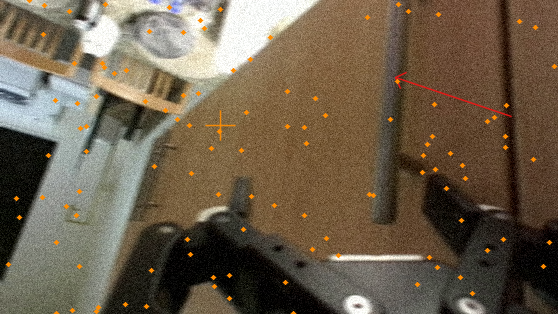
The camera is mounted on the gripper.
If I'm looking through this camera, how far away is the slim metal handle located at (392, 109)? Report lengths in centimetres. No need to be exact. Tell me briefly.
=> The depth is 18 cm.
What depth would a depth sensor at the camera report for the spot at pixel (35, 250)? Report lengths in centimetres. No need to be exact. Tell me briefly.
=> Maybe 336 cm.
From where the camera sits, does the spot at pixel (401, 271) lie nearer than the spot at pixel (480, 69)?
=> Yes.
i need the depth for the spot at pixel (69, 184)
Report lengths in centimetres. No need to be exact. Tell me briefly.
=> About 362 cm.
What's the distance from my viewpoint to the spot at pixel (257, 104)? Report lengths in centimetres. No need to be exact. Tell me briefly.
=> 40 cm, roughly.
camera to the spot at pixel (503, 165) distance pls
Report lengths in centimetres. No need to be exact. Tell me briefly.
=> Somewhere near 15 cm.
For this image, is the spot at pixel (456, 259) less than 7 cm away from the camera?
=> No.
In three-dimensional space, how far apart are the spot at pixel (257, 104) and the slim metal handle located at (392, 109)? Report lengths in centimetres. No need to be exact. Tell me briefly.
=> Roughly 25 cm in a straight line.
